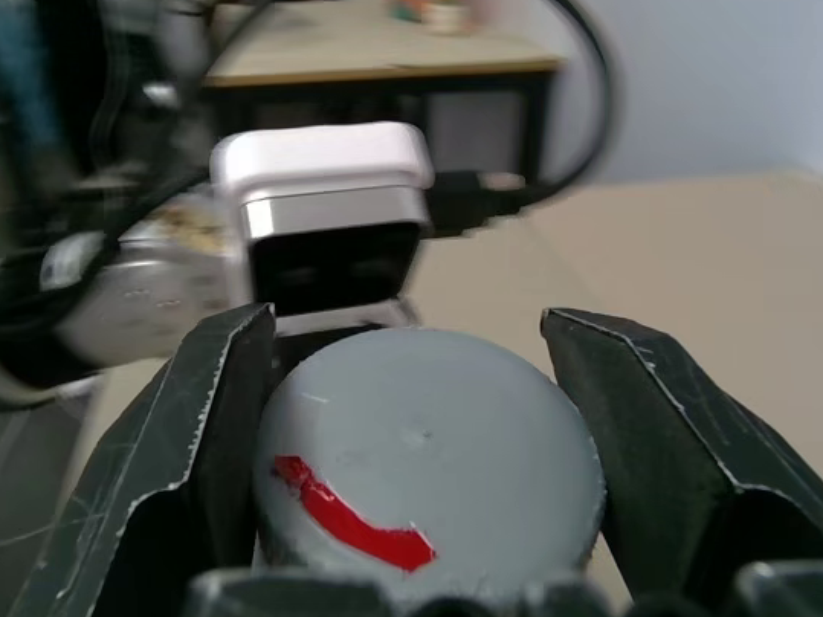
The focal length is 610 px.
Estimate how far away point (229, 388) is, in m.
0.072
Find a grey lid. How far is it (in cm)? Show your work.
Location: (435, 434)
Endpoints: (255, 465), (599, 465)
Size in pixels = 599 − 255 = 344 px
Actual size ≈ 4.4 cm
Distance = focal length × actual size ÷ size in pixels = 610 × 4.4 ÷ 344 = 7.8 cm
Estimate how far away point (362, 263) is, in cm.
15.1
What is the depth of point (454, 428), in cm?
7.8
